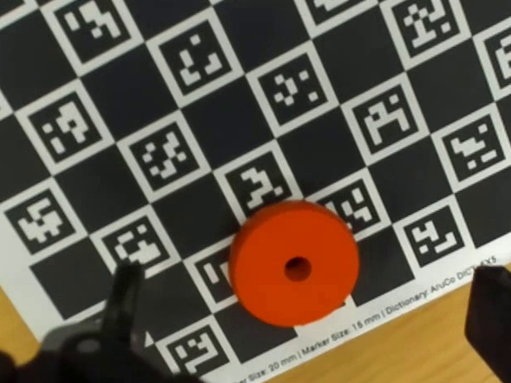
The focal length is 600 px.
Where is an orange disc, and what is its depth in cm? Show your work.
Position in the image: (293, 254)
Edges: (234, 291), (350, 234)
Apparent span = √((350 - 234)² + (291 - 234)²) = 129 px
Real span ≈ 3.6 cm
Depth = focal length × real span / apparent span = 600 × 3.6 / 129 = 16.7 cm
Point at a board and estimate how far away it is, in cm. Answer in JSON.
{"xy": [147, 68], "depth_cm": 16.2}
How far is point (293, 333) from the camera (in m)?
0.188
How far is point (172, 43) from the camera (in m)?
0.160
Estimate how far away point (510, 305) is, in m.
0.139
